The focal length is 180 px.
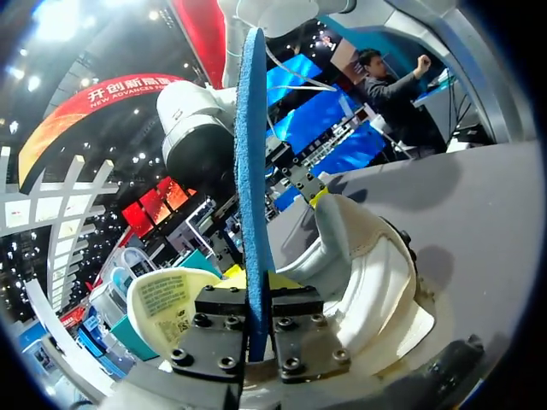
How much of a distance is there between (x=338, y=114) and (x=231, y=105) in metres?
2.413

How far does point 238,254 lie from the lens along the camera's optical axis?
0.585 feet

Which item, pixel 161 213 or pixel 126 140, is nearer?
pixel 126 140

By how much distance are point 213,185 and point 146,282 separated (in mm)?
116

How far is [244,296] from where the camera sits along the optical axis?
0.262ft

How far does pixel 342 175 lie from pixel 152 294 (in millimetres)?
648

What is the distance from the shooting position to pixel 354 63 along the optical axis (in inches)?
131.96

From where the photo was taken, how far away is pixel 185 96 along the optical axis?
0.217m

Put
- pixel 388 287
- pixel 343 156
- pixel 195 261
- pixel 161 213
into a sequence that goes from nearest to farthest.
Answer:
pixel 388 287, pixel 195 261, pixel 343 156, pixel 161 213

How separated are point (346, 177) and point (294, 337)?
1.881 ft

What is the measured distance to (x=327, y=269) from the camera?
12.3 cm

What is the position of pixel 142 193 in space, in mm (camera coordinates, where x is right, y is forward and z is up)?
(-4721, 5664, 412)

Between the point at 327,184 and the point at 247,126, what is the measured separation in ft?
2.087

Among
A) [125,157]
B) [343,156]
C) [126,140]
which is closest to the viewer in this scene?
[343,156]

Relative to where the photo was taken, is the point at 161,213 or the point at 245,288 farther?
the point at 161,213

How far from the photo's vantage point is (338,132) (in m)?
2.274

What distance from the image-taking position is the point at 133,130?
379.0 centimetres

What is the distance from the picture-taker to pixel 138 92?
8.931 feet

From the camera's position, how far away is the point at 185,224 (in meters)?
5.965

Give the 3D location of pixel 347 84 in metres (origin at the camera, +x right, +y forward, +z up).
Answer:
(2.156, 3.734, 3.210)

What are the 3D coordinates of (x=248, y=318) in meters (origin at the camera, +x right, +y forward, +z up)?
(-0.009, 0.076, -0.056)

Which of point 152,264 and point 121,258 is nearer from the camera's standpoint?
point 121,258

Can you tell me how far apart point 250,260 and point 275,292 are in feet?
0.069
